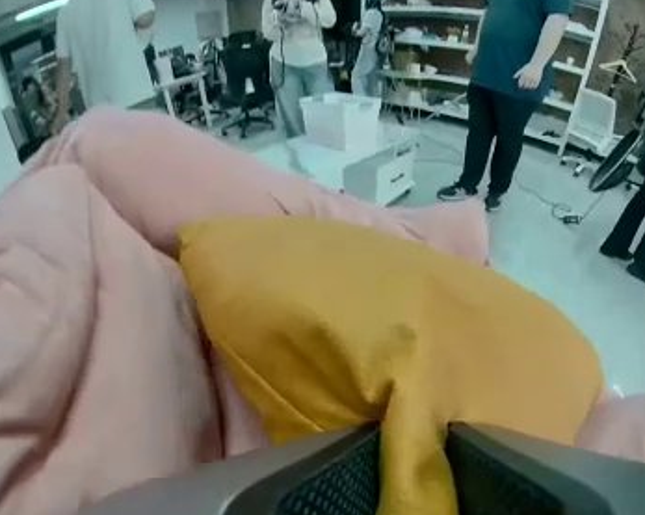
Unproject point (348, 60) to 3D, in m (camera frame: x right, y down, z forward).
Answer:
(0.240, -3.122, 4.088)

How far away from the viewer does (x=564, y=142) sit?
7.579 feet

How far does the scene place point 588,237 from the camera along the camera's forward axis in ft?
4.323

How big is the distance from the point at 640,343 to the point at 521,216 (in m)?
1.088

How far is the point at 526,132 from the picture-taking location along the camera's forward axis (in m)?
2.686

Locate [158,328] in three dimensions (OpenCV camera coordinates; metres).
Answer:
(-0.131, 0.052, 0.217)

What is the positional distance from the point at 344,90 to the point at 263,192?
13.573 ft

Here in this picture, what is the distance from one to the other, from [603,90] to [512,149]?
248.6 centimetres

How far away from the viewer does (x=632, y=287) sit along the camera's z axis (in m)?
0.945

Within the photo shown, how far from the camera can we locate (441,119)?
3407 millimetres

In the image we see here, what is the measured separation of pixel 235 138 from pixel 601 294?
12.295 ft

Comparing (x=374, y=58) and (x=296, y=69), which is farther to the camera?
(x=374, y=58)

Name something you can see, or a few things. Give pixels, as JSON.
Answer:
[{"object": "cushion", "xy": [367, 324]}]

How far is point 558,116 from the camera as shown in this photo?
8.468ft

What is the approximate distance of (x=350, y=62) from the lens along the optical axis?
13.227 ft

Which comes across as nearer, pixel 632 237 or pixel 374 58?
pixel 632 237

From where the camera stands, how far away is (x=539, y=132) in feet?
8.490

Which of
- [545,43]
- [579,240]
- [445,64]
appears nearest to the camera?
[545,43]
